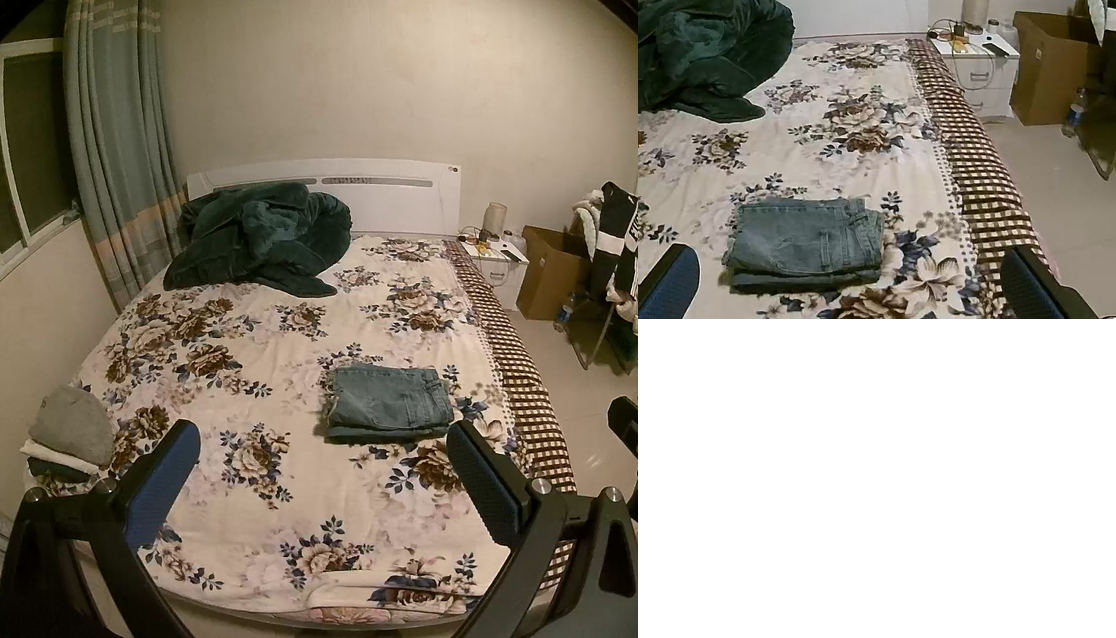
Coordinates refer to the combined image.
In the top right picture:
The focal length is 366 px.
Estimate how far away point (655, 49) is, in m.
1.36
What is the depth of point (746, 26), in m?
1.64
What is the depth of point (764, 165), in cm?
109.1
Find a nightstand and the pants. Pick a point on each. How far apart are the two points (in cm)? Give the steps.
Nightstand: at (981, 67), depth ~ 182.7 cm
Pants: at (807, 238), depth ~ 80.0 cm
Difference in the image plane ~ 101.8 cm
Depth difference = 182.7 - 80.0 = 102.7 cm
Distance = sqrt(difference in the image plane**2 + depth difference**2) = sqrt(101.8**2 + 102.7**2) = 144.6 cm
